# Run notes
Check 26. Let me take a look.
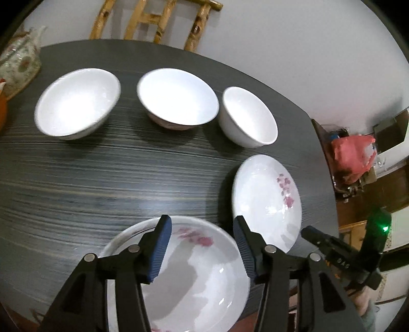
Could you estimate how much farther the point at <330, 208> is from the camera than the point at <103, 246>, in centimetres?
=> 27.1 cm
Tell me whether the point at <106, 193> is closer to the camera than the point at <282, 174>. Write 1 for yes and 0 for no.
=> 1
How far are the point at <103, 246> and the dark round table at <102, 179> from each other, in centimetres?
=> 7.9 cm
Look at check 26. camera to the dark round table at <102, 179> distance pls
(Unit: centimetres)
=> 16.0 cm
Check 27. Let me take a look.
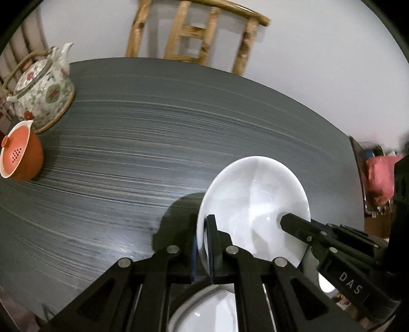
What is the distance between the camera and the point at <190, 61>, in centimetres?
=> 38.9 cm
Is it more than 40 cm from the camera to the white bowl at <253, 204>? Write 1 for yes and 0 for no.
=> 0
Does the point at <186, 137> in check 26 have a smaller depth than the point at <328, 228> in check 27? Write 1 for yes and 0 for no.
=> 0
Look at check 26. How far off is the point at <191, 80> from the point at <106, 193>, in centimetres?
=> 20.6 cm
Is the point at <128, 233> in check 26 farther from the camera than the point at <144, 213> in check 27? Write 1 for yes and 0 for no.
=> 0
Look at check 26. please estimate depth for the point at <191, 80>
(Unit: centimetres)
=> 21.8 cm
